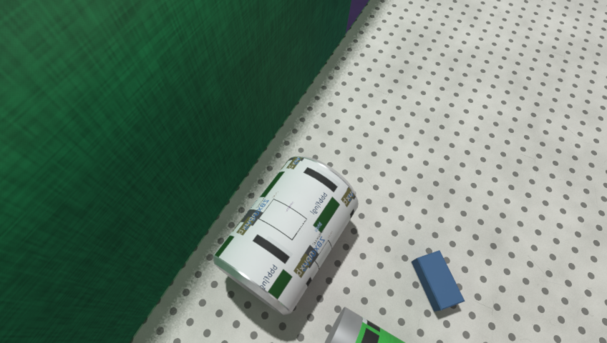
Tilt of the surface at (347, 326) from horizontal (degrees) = 25
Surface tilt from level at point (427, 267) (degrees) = 1
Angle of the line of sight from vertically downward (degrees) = 26
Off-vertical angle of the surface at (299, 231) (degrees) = 70
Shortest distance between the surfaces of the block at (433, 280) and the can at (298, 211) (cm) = 6.7
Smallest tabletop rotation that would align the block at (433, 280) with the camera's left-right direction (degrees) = 72
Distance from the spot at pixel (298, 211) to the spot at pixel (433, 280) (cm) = 13.4
